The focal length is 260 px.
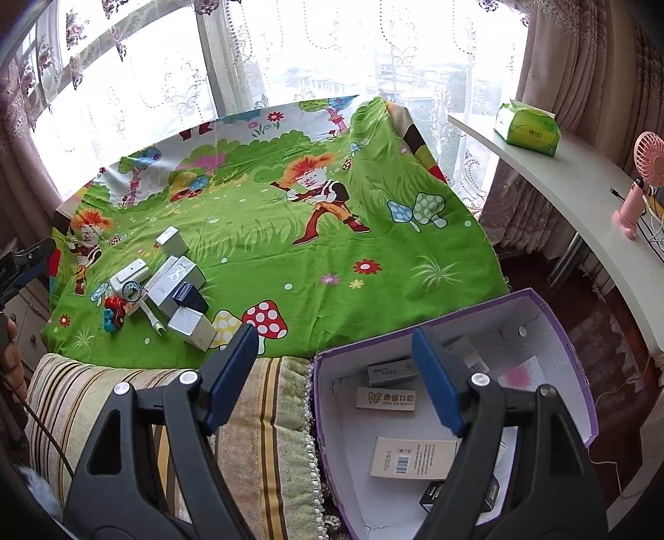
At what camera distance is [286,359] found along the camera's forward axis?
253 millimetres

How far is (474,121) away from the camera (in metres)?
0.495

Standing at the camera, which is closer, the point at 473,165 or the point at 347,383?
the point at 347,383

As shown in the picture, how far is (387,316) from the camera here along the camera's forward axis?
0.280 metres

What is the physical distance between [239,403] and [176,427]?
153 mm

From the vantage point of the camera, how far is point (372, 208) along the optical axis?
39.4 centimetres

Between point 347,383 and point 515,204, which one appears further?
point 515,204

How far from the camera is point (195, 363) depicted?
0.256 m

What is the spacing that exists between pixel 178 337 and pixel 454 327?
356mm

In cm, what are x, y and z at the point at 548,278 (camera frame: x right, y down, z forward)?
(66.8, 6.4, 59.8)

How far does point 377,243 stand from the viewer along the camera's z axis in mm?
366

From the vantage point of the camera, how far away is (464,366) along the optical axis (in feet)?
0.257

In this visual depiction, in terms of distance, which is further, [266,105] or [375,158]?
[266,105]

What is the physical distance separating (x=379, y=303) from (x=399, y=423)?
0.168 m

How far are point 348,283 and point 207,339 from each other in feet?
0.618

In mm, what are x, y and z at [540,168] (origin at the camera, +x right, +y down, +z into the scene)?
(373, -164, 332)

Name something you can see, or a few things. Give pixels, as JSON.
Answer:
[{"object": "purple-edged cardboard box", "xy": [552, 332]}]

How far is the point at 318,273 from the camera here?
13.20 inches
